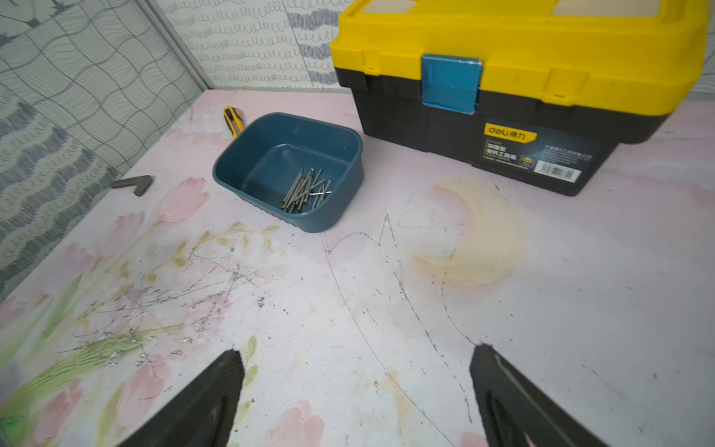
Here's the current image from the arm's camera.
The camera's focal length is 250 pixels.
Which is at a greater distance from the camera, the spot at x=518, y=242 or the nails at x=305, y=189? nails at x=305, y=189
What's the range from the camera to the spot at x=402, y=425, in meters? Number only. 0.24
distance camera the spot at x=644, y=393
Answer in meters. Number only. 0.21
Give the depth of the spot at x=467, y=257 relative to the camera. Answer in meters. Number only. 0.31
what's the real distance the spot at x=467, y=257 to the nails at x=305, y=189
Answer in meters. Number only. 0.27
how far away is the spot at x=372, y=128 from the camera in this shot
Answer in meters. Number only. 0.43
Where along the depth axis is the spot at x=203, y=210, counting from the camera, in meters? Number only. 0.47
